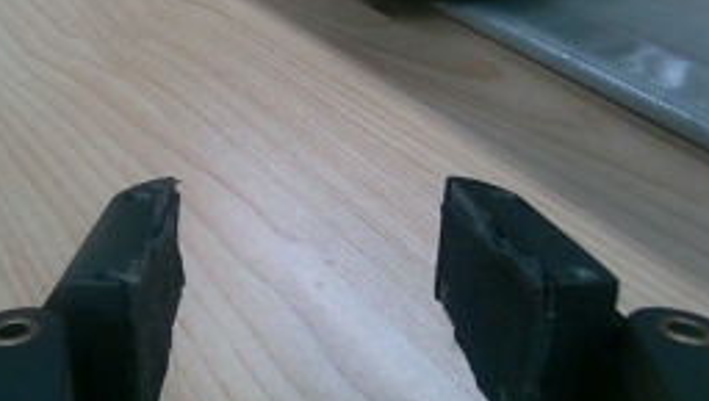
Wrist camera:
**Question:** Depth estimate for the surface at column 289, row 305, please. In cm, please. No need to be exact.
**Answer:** Around 18 centimeters.

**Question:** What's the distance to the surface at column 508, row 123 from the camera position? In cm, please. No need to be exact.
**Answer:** Around 21 centimeters.

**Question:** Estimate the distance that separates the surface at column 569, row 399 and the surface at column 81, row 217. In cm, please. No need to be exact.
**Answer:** Around 17 centimeters.

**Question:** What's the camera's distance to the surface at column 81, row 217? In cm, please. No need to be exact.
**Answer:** Around 20 centimeters.

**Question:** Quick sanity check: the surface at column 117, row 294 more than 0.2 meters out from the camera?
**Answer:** No.

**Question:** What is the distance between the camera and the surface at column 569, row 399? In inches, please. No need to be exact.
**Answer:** Around 3 inches.

